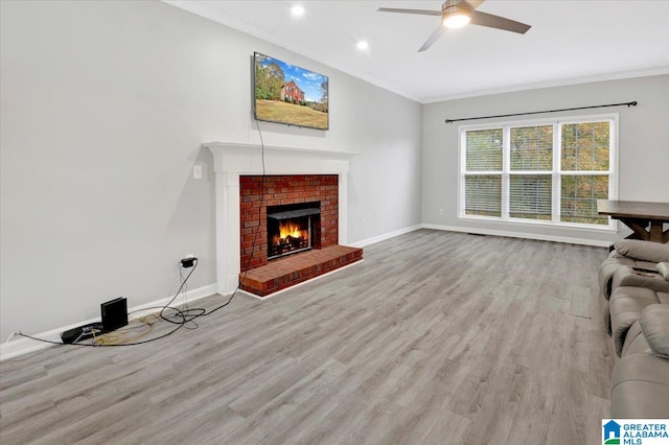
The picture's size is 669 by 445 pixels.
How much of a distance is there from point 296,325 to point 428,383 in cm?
116

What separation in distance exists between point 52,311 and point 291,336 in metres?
1.71

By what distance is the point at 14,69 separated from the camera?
231cm

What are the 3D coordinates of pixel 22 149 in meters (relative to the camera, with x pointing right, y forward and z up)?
(-2.07, 2.36, 0.48)

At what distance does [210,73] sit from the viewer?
3432mm

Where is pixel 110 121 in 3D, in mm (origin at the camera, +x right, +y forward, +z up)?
(-1738, 2762, 782)

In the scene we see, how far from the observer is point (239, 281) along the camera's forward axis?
3641mm

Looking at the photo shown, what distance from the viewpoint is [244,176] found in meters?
3.70

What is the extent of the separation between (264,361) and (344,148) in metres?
3.63

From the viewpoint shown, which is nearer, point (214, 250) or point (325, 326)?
point (325, 326)

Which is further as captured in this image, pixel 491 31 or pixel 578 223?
pixel 578 223

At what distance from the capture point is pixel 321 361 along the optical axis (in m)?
2.27

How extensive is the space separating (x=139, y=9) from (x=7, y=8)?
2.89 ft

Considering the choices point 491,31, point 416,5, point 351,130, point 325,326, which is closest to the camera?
point 325,326

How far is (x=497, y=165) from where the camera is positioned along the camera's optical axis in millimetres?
6797

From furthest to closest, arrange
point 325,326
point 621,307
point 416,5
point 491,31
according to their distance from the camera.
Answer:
point 491,31, point 416,5, point 325,326, point 621,307

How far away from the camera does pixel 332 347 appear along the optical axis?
246 cm

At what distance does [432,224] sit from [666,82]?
4.21 m

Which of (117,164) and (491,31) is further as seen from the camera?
(491,31)

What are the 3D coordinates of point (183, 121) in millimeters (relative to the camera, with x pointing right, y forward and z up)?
(-1369, 3230, 914)

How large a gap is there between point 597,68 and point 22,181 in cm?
692

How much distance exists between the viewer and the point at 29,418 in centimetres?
175

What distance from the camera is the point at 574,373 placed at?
210 centimetres
